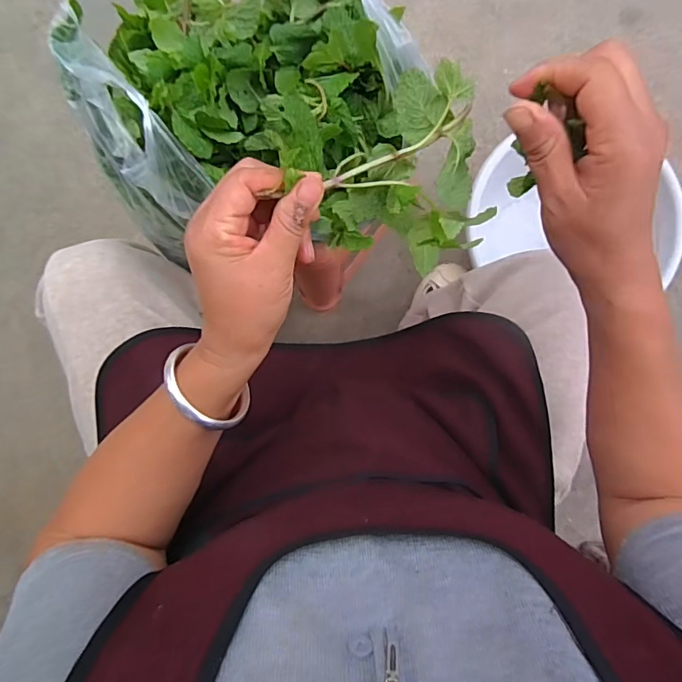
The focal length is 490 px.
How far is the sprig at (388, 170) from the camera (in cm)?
30.0
